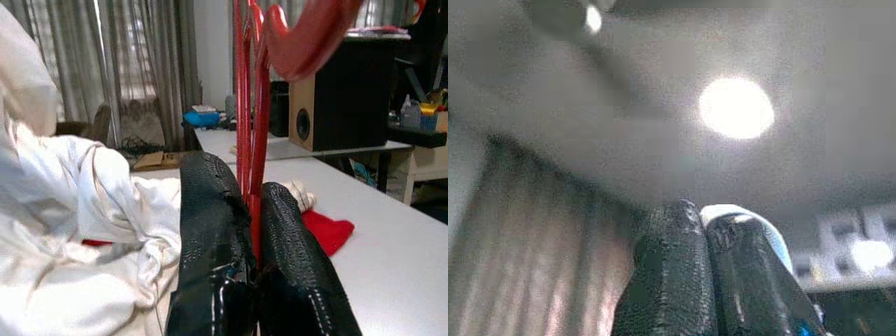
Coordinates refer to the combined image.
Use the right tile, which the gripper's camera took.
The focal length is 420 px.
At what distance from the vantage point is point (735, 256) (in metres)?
0.070

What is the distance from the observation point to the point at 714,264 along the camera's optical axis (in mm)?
71

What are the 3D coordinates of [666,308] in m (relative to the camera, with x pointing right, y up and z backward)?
(-0.001, -0.020, -0.059)

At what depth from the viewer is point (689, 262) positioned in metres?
0.067

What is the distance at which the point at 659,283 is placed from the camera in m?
0.063

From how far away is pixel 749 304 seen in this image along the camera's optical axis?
6.1cm

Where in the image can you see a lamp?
(736, 107)

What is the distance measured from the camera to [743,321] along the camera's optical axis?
2.35 inches

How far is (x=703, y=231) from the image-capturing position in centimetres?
8.0

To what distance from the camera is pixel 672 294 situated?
0.061 meters
